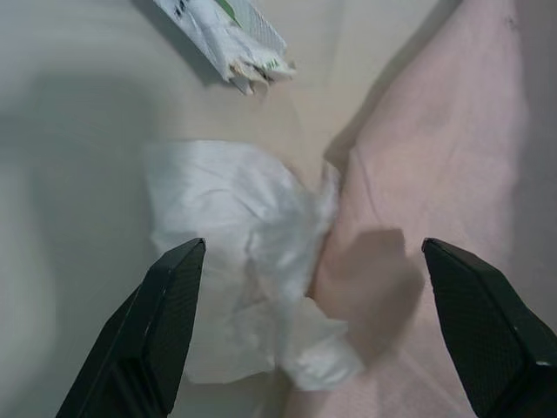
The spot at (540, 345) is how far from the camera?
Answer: 6.4 centimeters.
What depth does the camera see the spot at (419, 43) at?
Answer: 16.2 centimeters.
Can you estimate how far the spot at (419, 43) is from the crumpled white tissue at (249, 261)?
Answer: 12.9 centimeters.
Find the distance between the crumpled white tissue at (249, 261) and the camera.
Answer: 11.1 centimeters.
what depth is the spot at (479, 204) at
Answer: 12.9 centimeters.
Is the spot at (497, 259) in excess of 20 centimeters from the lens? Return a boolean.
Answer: False
